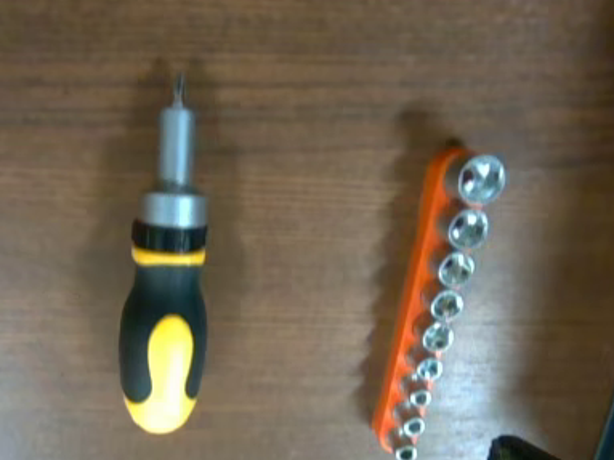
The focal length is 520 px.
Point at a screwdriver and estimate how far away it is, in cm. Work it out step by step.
Location: (164, 310)
Edge pixels: (162, 111), (162, 433)
Size in pixels = 433 − 111 = 322 px
Actual size ≈ 10.7 cm
Depth = focal length × actual size ÷ size in pixels = 520 × 10.7 ÷ 322 = 17.3 cm
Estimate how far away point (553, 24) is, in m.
0.173
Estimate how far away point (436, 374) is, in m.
0.189
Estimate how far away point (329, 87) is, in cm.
17.5
